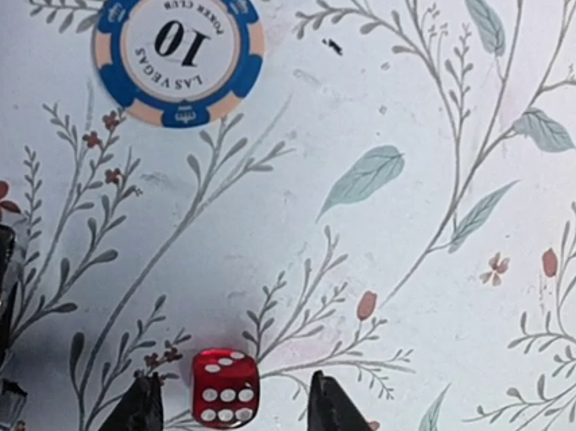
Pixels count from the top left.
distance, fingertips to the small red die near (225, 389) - 0.5 centimeters
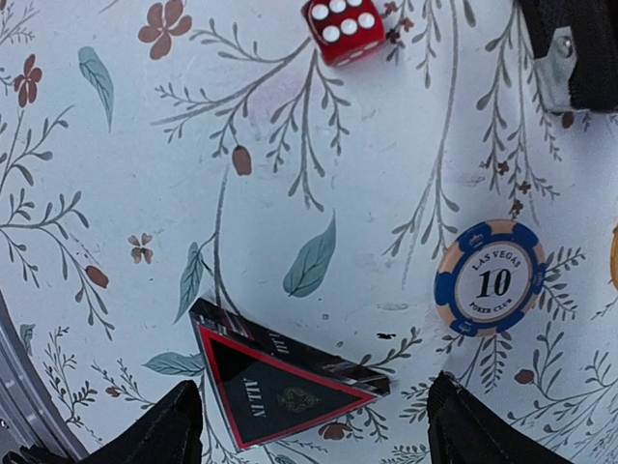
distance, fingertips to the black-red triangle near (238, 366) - 2.6 centimeters
